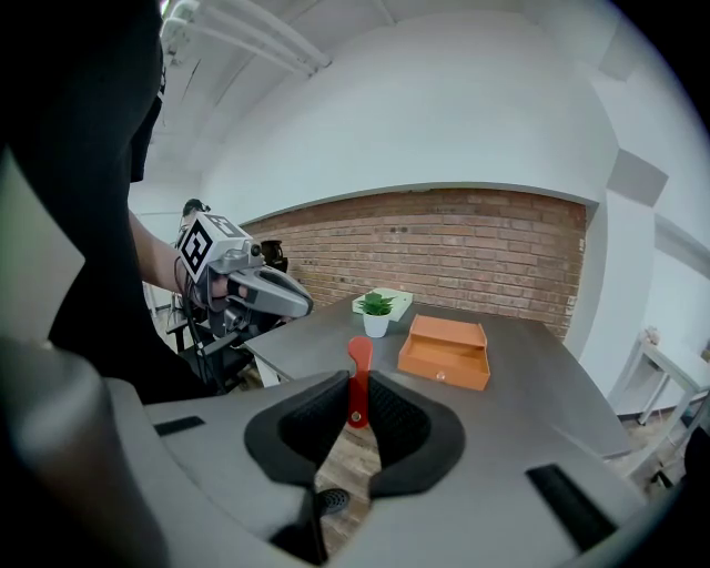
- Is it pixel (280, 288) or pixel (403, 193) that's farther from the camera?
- Pixel (403, 193).
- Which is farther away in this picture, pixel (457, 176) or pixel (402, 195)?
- Pixel (402, 195).
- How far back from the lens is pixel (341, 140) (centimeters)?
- Around 92.1 cm.
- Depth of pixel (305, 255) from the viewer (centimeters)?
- Around 145.6 cm.
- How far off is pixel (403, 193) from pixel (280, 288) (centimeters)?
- Around 101.7 cm.
